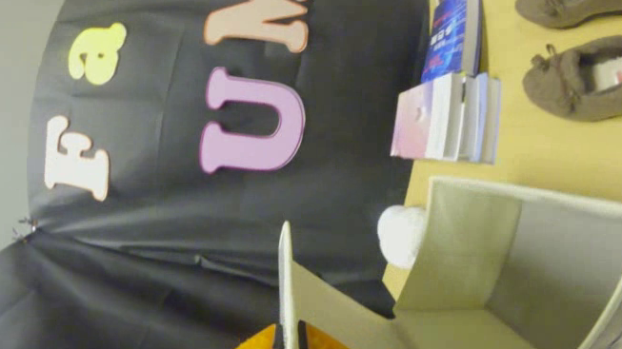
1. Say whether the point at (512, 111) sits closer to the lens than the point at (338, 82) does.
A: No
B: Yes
B
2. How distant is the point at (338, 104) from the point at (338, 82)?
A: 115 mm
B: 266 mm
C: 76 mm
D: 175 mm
C
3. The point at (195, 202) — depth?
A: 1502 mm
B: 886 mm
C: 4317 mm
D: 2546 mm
B
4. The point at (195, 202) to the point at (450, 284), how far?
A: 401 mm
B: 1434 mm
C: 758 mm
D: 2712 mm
C
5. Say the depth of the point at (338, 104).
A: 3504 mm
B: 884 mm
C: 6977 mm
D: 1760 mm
B
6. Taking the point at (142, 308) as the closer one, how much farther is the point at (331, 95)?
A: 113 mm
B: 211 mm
B
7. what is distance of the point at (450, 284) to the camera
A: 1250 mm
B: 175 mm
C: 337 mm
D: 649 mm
C
